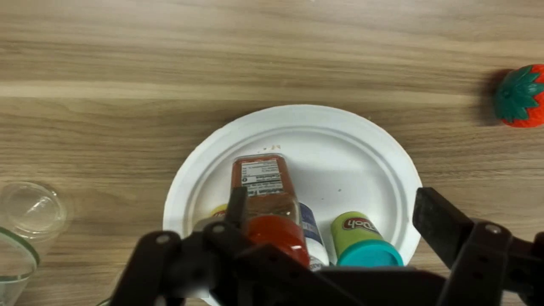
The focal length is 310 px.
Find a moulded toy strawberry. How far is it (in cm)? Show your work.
Pixel: (520, 92)
Opposite edges: (518, 69), (518, 126)
Size in pixels = 126 - 69 = 57 px
Physical size ~ 4.1 cm
Distance = focal length * physical size / size in pixels = 310 * 4.1 / 57 = 22.3 cm
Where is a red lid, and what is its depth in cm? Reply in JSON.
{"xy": [273, 230], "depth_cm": 16.2}
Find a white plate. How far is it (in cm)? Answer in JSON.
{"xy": [352, 169], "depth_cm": 26.4}
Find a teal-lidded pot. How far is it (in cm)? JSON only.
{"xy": [361, 247], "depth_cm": 23.3}
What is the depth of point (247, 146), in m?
0.243
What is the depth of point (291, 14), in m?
0.216
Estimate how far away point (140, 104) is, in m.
0.233
